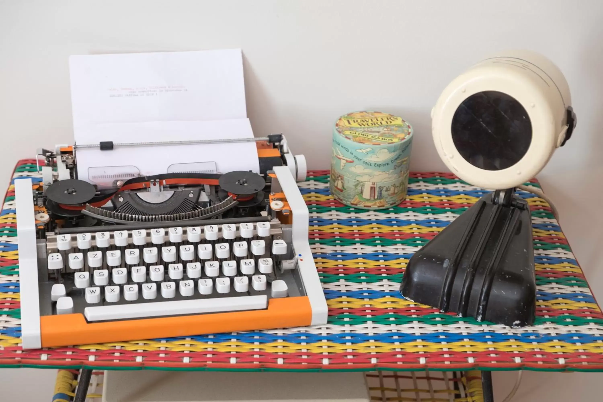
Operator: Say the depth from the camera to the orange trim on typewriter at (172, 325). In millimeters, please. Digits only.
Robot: 1006
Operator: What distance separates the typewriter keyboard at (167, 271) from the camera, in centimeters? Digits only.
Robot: 108.2
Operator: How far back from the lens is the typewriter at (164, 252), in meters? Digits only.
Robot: 1.044
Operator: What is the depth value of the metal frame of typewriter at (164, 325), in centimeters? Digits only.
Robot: 100.5
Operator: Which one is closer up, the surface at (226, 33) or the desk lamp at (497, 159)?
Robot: desk lamp at (497, 159)
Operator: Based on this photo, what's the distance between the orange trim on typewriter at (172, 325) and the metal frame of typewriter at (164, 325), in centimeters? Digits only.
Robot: 0.9
